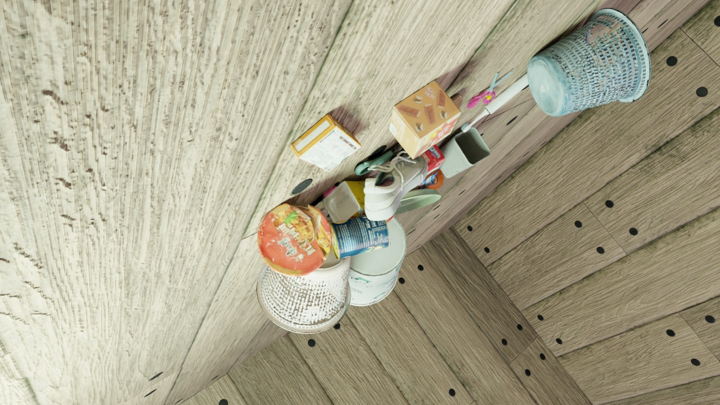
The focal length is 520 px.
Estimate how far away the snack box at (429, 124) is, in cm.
93.4
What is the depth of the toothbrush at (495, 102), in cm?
130.6
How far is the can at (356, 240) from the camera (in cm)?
104.8
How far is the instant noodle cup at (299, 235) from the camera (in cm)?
99.6
